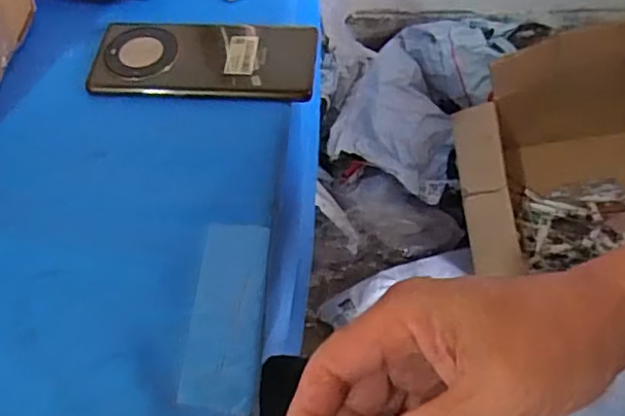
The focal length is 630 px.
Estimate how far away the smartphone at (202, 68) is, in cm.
46.3
